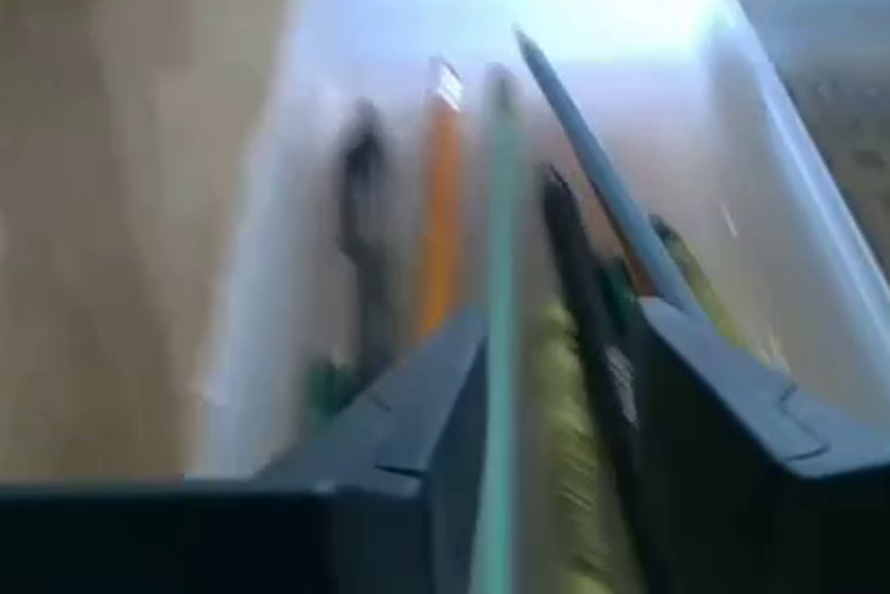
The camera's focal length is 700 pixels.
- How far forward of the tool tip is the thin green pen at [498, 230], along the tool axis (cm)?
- Around 8.5 centimeters
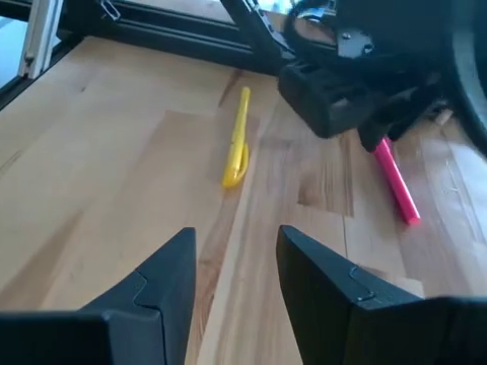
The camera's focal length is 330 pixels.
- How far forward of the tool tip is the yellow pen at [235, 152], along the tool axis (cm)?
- Around 16.7 centimeters
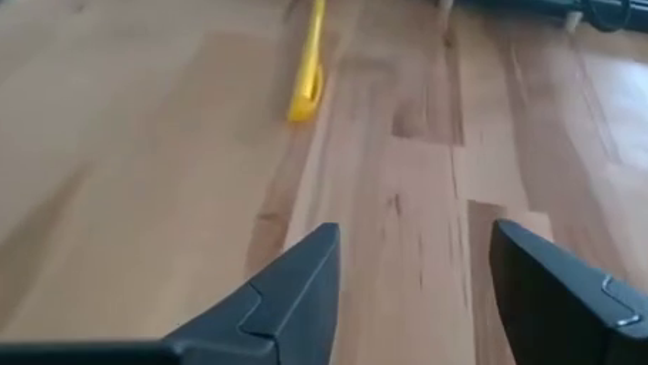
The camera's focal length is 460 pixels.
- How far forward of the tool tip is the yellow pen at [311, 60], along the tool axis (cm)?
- Around 19.9 centimeters
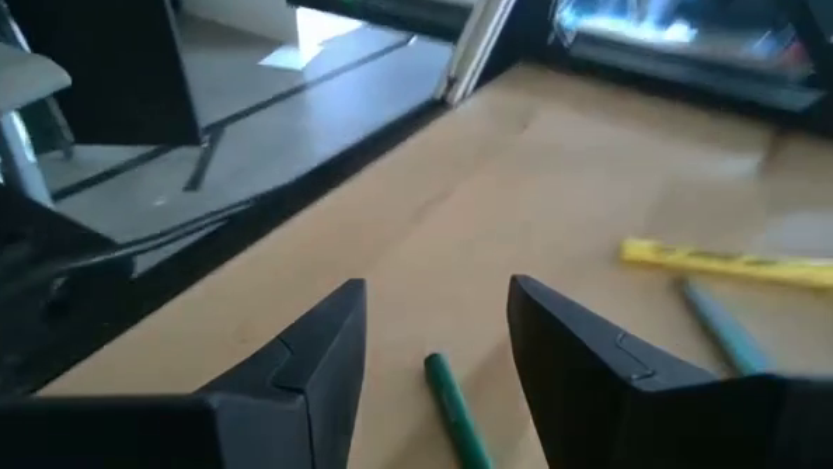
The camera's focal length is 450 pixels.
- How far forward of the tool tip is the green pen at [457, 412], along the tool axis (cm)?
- Around 1.6 centimeters
